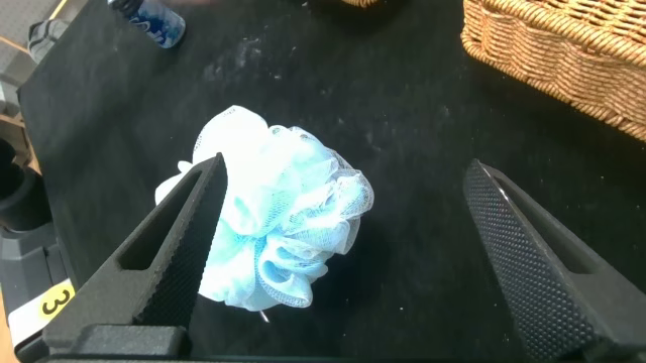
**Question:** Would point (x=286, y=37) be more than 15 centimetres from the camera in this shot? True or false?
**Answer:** true

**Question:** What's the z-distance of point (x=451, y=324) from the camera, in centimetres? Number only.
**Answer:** 21.4

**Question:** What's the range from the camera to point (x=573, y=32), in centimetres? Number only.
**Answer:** 16.9

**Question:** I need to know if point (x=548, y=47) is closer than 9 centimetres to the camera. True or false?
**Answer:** false

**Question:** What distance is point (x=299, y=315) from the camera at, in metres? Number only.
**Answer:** 0.261

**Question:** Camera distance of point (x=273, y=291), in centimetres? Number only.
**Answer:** 19.9

